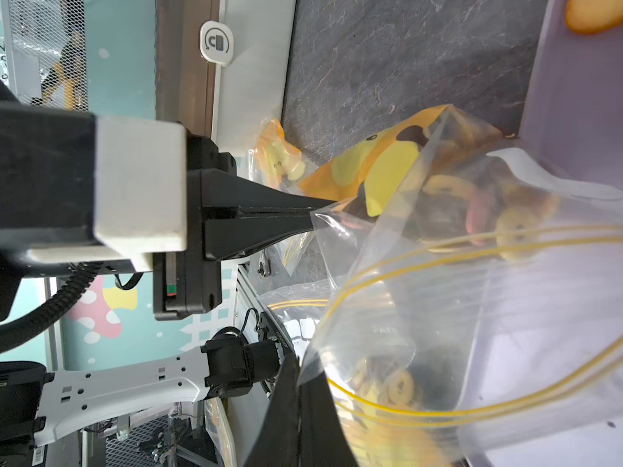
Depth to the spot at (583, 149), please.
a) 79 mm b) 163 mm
b) 163 mm
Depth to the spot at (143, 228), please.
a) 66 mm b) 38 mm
a) 66 mm
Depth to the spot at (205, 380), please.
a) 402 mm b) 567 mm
a) 402 mm
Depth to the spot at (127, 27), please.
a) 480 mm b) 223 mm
a) 480 mm
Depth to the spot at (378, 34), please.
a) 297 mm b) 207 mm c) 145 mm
a) 297 mm
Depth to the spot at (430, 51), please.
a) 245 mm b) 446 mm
a) 245 mm
